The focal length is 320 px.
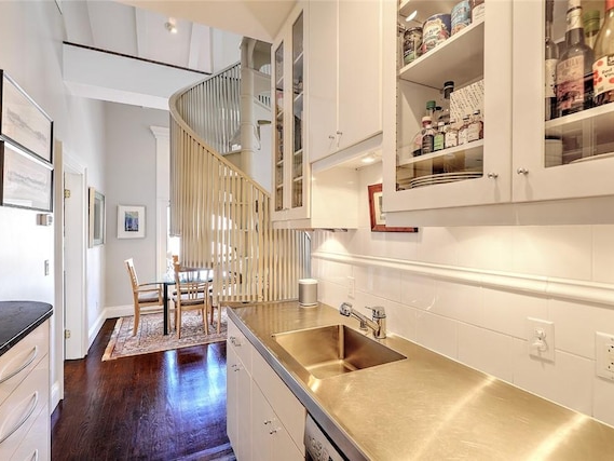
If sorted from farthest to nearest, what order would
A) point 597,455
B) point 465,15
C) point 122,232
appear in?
1. point 122,232
2. point 465,15
3. point 597,455

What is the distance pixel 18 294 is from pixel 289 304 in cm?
156

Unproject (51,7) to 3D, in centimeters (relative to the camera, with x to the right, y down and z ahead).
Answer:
(-197, -172, 253)

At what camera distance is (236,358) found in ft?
5.85

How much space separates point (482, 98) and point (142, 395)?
3148mm

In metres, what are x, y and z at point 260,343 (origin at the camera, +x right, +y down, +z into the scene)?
(-0.19, 0.48, 1.37)

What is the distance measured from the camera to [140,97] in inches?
136

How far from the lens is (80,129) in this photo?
353cm

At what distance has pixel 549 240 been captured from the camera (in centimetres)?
89

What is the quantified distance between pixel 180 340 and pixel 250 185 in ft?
8.74

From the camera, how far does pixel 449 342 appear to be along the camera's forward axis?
118 cm

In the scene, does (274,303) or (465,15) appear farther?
(274,303)

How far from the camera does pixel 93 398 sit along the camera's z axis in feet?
8.86

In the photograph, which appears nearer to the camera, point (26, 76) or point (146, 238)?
point (26, 76)

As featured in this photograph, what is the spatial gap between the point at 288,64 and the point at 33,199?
70.1 inches

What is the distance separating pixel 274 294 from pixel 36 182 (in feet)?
5.51

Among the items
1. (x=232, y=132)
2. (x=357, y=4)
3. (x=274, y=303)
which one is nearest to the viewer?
(x=357, y=4)

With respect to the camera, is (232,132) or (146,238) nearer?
(232,132)

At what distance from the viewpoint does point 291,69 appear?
1745 millimetres

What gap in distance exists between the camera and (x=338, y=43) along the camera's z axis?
4.23 ft

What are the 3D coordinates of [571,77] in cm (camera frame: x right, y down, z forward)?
(51, -29, 61)

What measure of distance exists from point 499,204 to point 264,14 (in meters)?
1.69

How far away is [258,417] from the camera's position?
1422 mm
